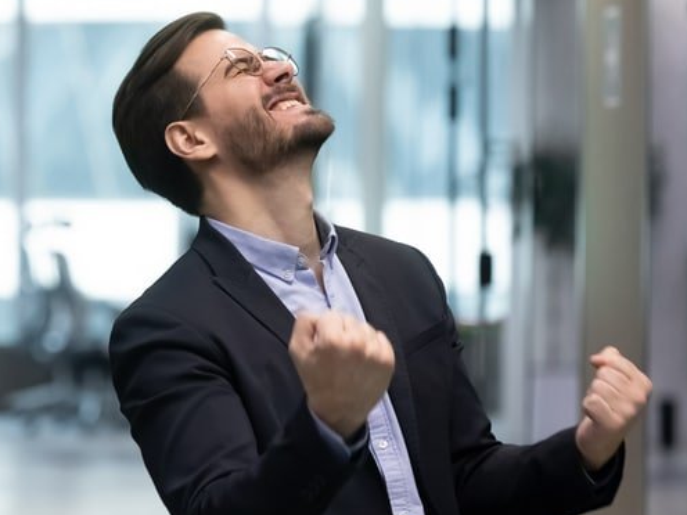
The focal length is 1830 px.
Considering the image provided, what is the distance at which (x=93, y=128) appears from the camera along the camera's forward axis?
14.1m

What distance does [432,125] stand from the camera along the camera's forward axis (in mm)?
6680

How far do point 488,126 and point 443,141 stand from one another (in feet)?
3.42

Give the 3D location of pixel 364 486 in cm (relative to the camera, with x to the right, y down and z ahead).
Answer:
(2, 26, 209)

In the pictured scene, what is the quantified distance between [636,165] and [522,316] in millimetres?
1501

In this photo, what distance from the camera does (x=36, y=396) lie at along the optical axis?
1273 centimetres

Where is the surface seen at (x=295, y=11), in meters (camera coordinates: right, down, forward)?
(-0.32, -1.63, 12.23)

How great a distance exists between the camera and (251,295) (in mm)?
2172

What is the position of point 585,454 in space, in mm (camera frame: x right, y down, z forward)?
(280, 229, 2126)

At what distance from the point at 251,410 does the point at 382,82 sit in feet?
16.7

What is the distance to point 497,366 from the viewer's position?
17.5ft

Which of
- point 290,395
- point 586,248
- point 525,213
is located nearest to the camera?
point 290,395

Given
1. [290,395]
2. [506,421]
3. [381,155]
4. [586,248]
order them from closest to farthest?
[290,395] < [586,248] < [506,421] < [381,155]

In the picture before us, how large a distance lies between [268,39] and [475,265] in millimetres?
8880

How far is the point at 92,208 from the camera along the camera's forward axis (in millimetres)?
13804

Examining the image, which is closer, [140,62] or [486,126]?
[140,62]

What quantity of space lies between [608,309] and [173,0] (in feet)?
35.2

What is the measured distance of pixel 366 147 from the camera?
7.17 meters

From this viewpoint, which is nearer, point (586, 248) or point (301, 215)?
point (301, 215)

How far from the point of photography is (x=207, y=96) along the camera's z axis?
230 centimetres

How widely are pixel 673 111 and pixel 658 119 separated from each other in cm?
11

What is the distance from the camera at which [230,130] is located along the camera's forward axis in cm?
229

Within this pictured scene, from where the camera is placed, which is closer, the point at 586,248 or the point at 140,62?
the point at 140,62
